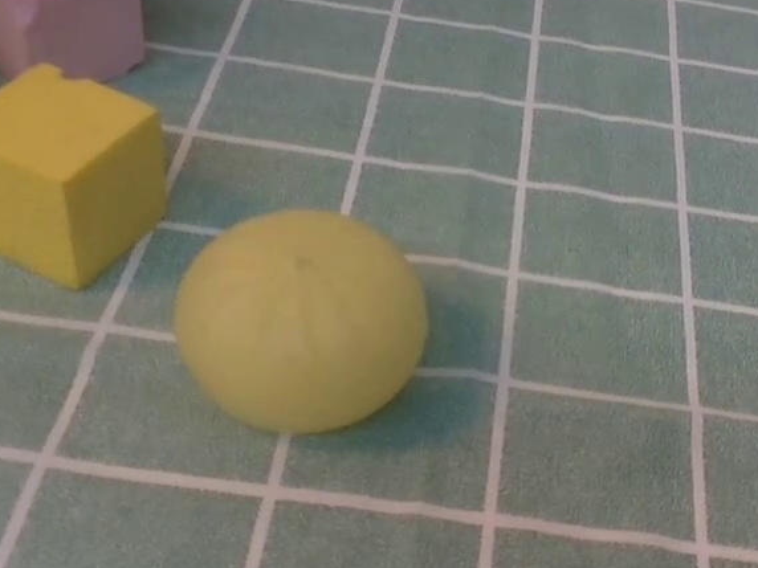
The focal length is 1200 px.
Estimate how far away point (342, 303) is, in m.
0.259
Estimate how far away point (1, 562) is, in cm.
24.1
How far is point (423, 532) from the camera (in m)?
0.260
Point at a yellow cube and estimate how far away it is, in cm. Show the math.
Location: (54, 148)
Endpoints: (15, 261), (95, 82)
Size in the image = sqrt((95 - 15)^2 + (261 - 82)^2) = 196 px
True size: about 4.8 cm
Depth = focal length * true size / size in the image = 1200 * 4.8 / 196 = 29.4 cm
